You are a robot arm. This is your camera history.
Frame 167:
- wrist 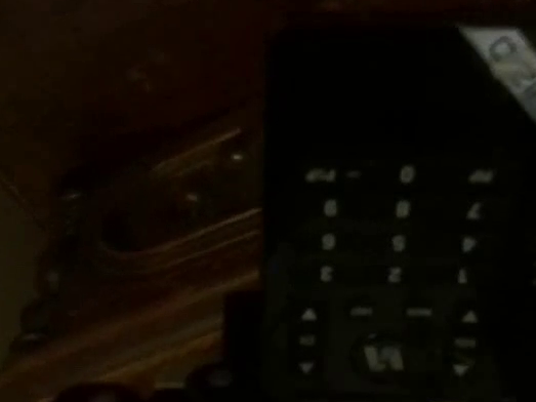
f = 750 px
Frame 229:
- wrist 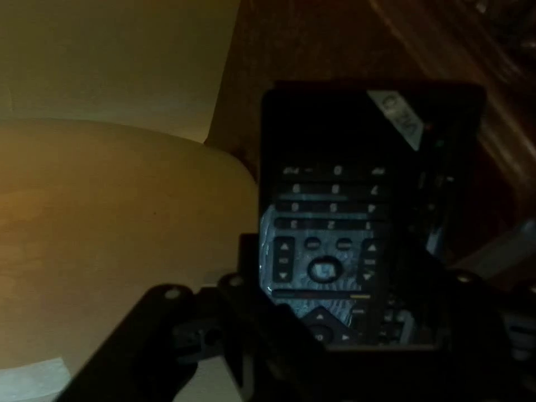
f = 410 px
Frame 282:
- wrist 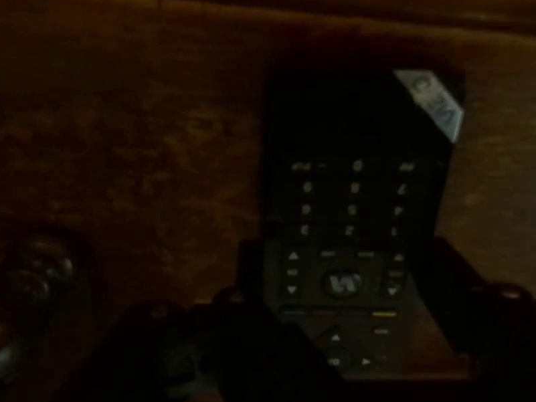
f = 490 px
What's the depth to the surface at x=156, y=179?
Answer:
0.173 metres
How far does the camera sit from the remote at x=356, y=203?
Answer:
0.144 metres
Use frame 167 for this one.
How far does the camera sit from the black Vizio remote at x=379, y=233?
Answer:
0.147 metres
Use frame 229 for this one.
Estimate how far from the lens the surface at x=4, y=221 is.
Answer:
0.240 metres
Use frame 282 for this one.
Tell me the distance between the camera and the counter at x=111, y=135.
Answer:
0.165 metres
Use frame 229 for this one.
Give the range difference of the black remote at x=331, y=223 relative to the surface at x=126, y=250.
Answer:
-0.112 metres
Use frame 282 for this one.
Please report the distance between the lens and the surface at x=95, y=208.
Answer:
0.180 metres
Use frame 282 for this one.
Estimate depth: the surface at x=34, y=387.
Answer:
0.157 metres
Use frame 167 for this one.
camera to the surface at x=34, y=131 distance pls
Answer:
0.301 metres
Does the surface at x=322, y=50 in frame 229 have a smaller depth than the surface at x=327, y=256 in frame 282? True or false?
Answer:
false
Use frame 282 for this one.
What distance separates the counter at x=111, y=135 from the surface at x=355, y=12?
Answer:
0.087 metres
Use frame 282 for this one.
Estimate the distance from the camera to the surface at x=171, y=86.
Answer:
0.155 metres
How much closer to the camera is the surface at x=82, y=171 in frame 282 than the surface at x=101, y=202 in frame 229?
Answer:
0.090 metres
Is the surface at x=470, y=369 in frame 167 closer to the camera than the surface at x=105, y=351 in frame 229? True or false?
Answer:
false
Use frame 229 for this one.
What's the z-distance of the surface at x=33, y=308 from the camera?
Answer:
0.239 metres
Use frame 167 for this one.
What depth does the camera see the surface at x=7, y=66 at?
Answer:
0.283 metres
